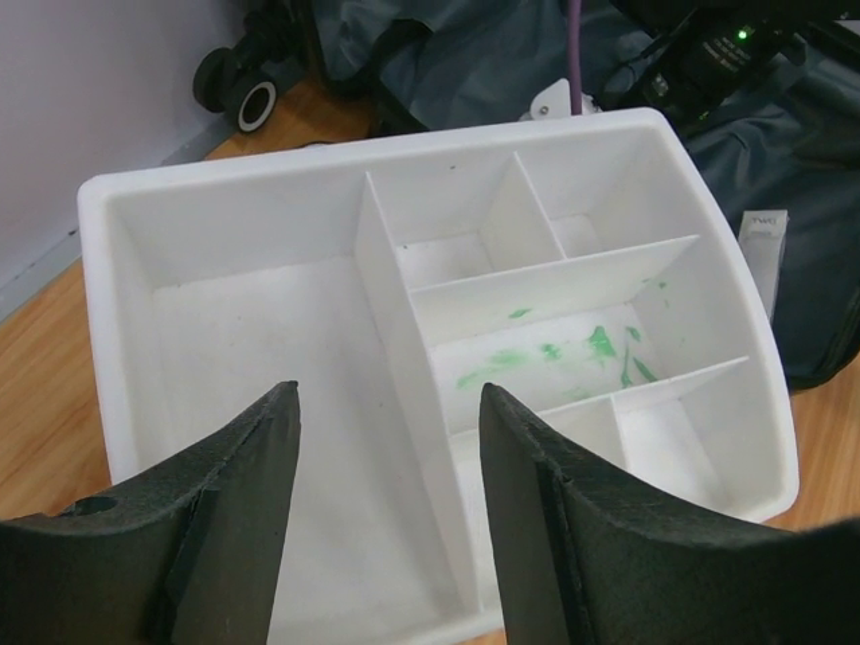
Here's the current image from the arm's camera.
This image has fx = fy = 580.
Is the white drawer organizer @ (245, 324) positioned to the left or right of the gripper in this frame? Left.
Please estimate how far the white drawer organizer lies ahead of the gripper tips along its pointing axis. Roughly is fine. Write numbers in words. Seven centimetres.
